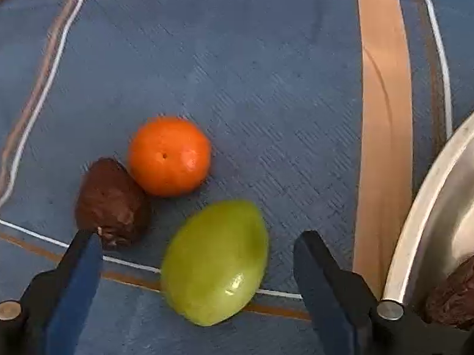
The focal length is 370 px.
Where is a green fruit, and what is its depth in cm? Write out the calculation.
Position in the image: (214, 262)
Edges: (176, 232), (258, 286)
Size in the image = √((258 − 176)² + (286 − 232)²) = 98 px
Actual size ≈ 3.6 cm
Depth = focal length × actual size / size in the image = 370 × 3.6 / 98 = 13.6 cm
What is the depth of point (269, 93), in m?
0.184
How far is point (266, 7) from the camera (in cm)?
21.1
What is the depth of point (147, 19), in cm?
23.2
